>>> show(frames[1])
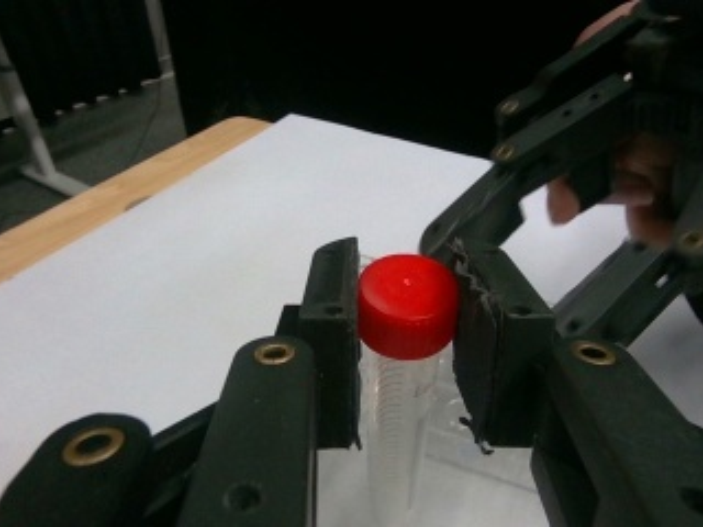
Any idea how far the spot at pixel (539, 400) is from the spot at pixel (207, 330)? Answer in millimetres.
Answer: 302 millimeters.
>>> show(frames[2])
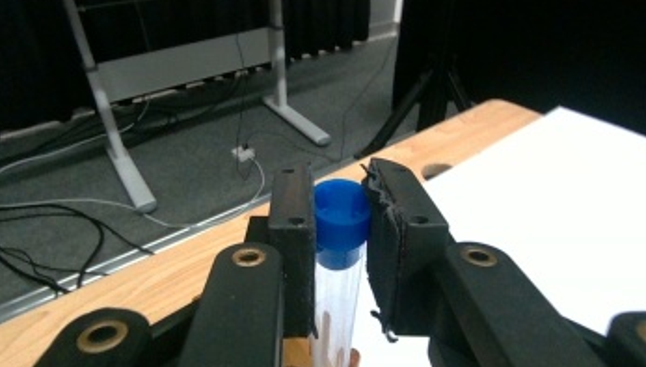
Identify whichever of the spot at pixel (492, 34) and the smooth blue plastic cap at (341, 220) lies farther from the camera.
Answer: The spot at pixel (492, 34).
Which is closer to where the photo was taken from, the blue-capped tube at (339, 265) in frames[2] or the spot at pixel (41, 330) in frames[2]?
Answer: The blue-capped tube at (339, 265) in frames[2].
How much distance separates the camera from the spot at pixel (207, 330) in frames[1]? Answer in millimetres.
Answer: 343 millimeters.
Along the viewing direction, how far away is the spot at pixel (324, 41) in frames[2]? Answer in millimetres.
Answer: 2466 millimeters.
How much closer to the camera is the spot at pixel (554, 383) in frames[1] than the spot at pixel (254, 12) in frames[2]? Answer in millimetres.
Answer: 1974 millimeters.
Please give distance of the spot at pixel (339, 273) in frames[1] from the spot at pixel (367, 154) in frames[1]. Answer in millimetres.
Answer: 500 millimeters.
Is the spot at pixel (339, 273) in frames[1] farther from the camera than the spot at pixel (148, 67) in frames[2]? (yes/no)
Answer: No.
